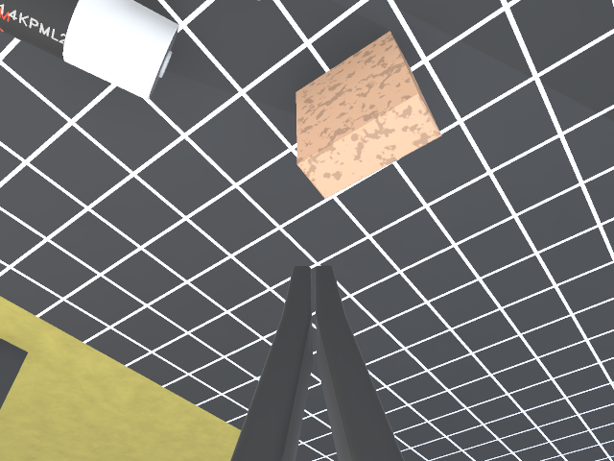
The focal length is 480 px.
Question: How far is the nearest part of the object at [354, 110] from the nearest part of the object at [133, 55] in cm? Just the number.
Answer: 5.6

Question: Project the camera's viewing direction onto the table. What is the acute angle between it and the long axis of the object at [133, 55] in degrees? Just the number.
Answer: 58

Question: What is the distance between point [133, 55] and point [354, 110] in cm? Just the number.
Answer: 8.5

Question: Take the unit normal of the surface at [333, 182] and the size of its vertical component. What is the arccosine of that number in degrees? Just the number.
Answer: 0

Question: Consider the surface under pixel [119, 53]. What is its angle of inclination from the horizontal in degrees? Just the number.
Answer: 12

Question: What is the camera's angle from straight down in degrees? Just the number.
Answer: 41

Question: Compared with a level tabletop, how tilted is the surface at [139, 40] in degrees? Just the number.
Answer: 38

